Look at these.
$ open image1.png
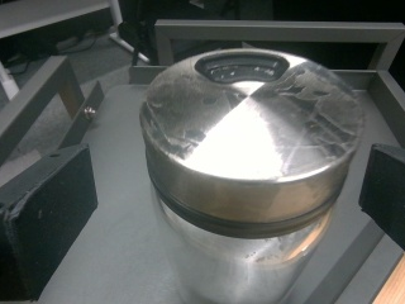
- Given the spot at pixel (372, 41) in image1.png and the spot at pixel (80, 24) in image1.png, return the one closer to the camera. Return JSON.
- {"answer": "spot at pixel (372, 41) in image1.png"}
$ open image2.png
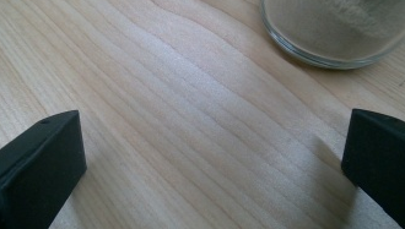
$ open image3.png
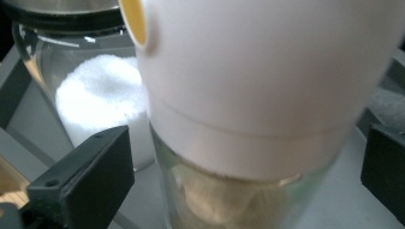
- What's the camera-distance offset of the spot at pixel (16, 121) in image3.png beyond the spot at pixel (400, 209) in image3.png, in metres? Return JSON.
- {"answer_m": 0.110}
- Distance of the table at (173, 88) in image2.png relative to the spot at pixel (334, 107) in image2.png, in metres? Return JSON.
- {"answer_m": 0.077}
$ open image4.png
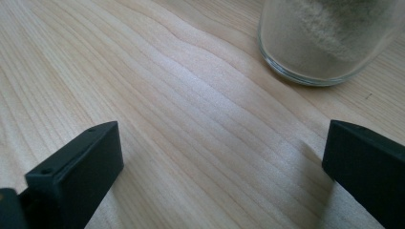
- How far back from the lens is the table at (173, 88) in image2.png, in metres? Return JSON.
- {"answer_m": 0.128}
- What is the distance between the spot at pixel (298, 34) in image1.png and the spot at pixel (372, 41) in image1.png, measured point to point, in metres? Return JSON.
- {"answer_m": 0.063}
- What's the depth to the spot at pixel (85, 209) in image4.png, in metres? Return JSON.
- {"answer_m": 0.064}
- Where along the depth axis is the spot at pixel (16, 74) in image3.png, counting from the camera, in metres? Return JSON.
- {"answer_m": 0.197}
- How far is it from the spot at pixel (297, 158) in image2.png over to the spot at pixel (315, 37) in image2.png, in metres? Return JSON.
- {"answer_m": 0.055}
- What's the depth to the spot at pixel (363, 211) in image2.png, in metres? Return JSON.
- {"answer_m": 0.111}
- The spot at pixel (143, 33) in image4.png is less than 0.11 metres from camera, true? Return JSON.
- {"answer": false}
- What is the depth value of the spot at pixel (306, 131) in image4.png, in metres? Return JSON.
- {"answer_m": 0.122}
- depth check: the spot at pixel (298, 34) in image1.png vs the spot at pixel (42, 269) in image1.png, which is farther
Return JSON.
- {"answer": "spot at pixel (298, 34) in image1.png"}
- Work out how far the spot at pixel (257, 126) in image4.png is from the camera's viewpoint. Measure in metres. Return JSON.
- {"answer_m": 0.123}
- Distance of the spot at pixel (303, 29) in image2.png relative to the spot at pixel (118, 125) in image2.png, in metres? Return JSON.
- {"answer_m": 0.094}
